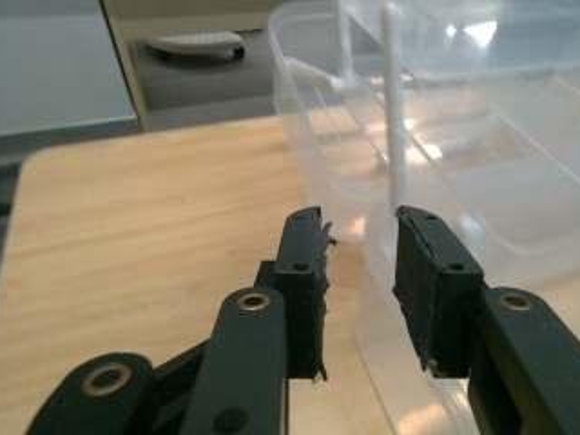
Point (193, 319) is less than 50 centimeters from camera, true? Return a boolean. true
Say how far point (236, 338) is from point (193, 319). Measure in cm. 23.0 centimeters
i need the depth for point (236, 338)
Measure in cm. 6.1 centimeters
